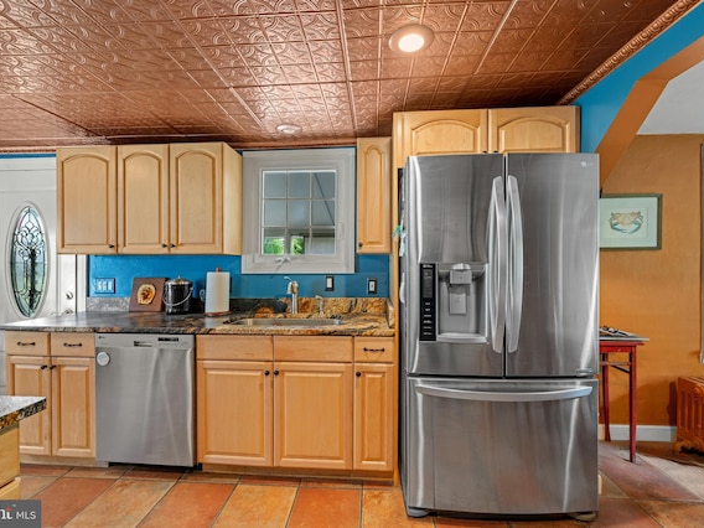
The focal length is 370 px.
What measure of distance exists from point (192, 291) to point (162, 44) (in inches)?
72.4

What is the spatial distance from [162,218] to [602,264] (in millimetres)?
3243

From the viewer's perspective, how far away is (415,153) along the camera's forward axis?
220 cm

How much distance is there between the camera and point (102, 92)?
6.90ft

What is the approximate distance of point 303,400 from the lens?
2203 millimetres

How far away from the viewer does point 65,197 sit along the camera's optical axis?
272 centimetres

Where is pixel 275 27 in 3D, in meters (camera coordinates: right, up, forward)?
(-0.31, 0.97, 1.54)

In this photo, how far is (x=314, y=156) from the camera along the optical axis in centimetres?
297

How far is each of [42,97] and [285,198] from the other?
158 cm

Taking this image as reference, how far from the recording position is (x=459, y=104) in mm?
2256

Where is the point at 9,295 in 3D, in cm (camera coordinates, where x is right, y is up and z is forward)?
(-283, -26, 310)

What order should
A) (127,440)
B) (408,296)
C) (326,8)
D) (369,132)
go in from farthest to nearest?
(369,132)
(127,440)
(408,296)
(326,8)

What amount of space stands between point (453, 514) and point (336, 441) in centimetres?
71

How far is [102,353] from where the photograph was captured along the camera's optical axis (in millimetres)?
2273

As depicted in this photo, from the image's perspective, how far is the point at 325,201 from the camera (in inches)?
118

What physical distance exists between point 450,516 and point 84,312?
118 inches

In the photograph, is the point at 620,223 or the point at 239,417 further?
the point at 620,223

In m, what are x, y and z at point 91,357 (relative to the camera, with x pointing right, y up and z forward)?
(-1.60, -0.58, 2.30)

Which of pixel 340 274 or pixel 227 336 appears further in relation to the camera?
pixel 340 274

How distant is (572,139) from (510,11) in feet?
3.12

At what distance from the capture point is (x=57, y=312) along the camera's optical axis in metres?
3.10

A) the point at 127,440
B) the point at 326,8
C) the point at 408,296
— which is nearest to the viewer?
the point at 326,8

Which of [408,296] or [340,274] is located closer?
[408,296]
